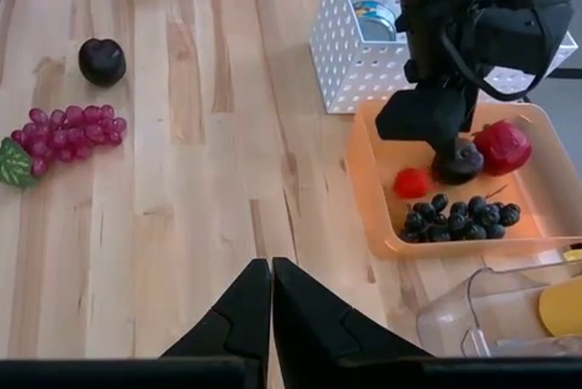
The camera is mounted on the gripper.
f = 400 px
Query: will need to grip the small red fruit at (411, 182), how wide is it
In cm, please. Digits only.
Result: 4.4
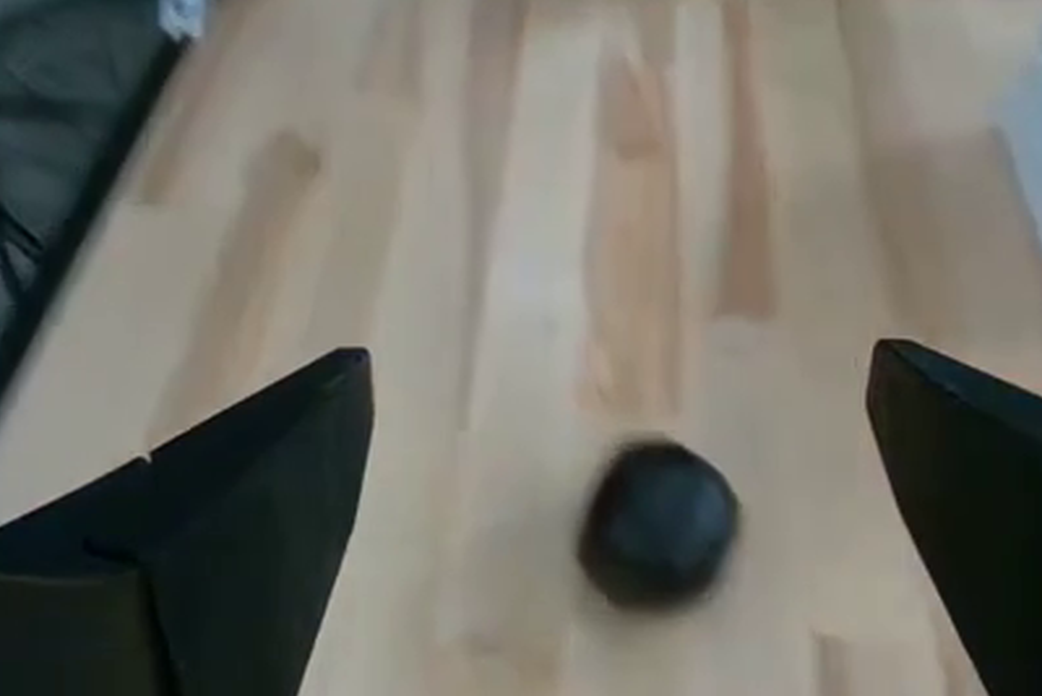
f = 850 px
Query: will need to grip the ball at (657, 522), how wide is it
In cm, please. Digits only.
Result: 4.8
